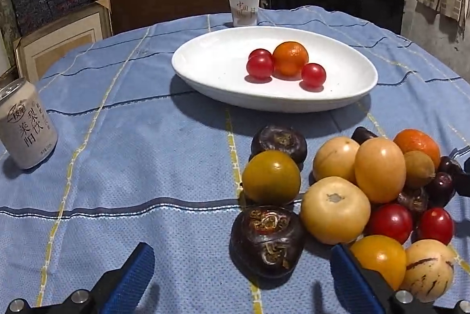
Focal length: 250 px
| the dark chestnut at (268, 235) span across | 0.041 metres |
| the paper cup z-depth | 0.424 metres |
